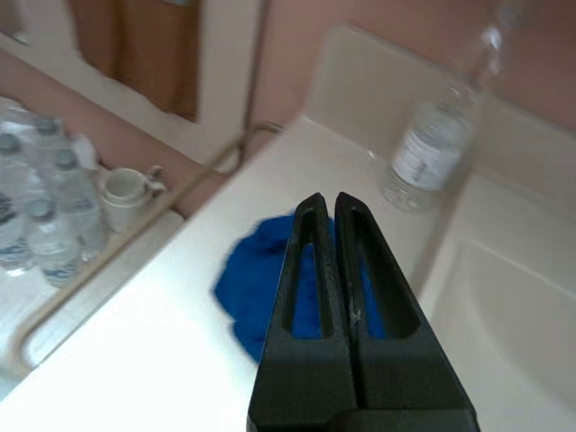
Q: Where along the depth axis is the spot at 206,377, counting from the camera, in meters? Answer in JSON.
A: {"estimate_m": 0.344}
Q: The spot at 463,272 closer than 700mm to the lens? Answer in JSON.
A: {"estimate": true}
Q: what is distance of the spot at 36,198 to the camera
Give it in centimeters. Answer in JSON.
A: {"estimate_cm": 68.4}
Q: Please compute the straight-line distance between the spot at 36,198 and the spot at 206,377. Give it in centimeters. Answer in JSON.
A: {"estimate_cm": 50.4}
